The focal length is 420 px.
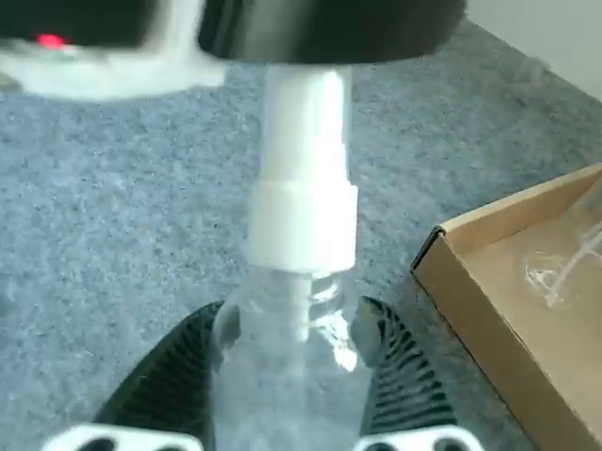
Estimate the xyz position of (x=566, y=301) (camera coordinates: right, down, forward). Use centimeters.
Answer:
(14.4, 4.3, 24.1)

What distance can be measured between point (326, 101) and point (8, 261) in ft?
0.64

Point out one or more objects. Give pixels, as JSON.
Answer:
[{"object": "clear bottle", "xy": [282, 413]}]

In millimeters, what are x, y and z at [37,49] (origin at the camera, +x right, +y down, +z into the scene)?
(-41, -26, 63)

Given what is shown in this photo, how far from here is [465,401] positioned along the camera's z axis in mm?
200

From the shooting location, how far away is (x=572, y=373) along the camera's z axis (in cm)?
21.5

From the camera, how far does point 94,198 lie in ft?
0.78

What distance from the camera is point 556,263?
257 mm

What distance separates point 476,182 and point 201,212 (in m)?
0.18

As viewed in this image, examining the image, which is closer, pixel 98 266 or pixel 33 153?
pixel 98 266

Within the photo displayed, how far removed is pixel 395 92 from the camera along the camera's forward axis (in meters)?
0.34

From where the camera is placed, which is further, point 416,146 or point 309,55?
point 416,146

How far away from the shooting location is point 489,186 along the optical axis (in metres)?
0.29

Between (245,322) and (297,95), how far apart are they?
0.06m

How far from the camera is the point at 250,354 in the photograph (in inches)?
4.06

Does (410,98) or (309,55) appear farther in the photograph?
(410,98)

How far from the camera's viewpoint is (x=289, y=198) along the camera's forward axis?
92 millimetres

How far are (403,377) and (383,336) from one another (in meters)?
0.02
